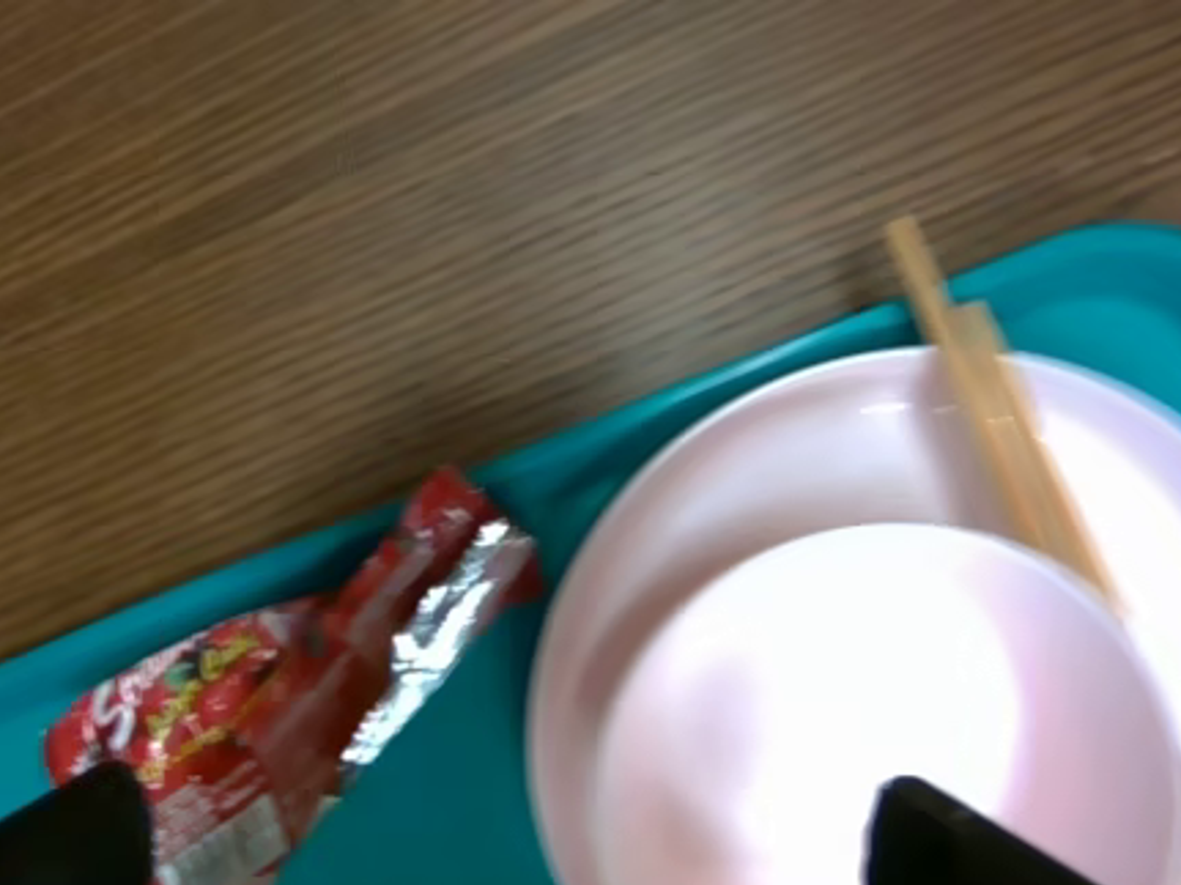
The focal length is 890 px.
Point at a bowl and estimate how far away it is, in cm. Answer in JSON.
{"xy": [897, 647], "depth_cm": 22.3}
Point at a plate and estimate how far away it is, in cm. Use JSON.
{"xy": [834, 450], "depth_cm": 21.3}
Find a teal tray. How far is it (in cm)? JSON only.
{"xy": [1141, 302], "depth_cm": 21.6}
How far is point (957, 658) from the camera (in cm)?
22.2
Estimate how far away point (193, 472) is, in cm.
23.8
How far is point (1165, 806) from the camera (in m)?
0.175
